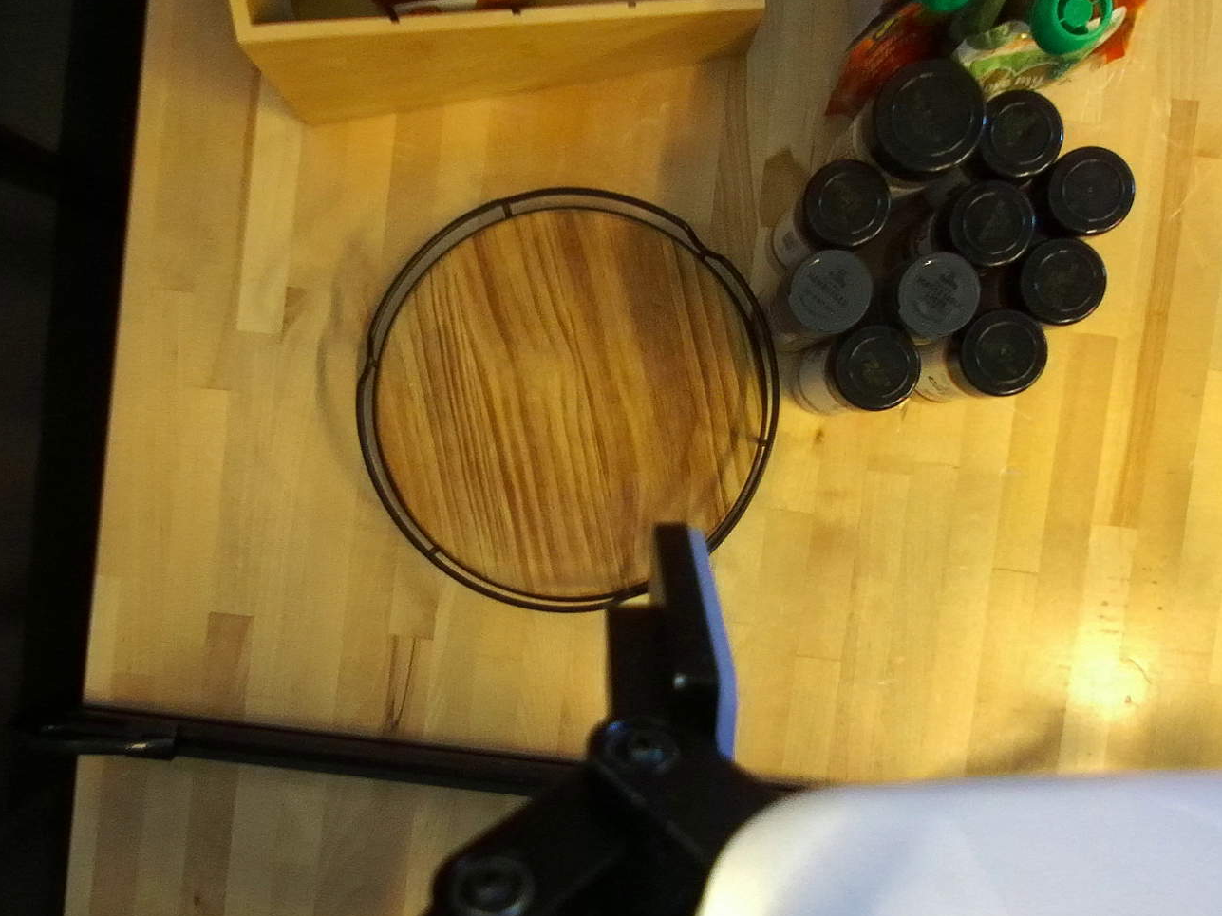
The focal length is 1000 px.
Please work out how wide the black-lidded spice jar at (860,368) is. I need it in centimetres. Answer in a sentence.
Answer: The breadth of the black-lidded spice jar at (860,368) is about 3.9 centimetres.
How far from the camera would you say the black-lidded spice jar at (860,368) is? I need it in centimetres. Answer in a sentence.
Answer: From the lens, the black-lidded spice jar at (860,368) is about 50.0 centimetres away.
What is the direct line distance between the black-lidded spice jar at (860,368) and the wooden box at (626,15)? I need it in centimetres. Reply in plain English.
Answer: Straight-line distance, the black-lidded spice jar at (860,368) to the wooden box at (626,15): 21.9 centimetres.
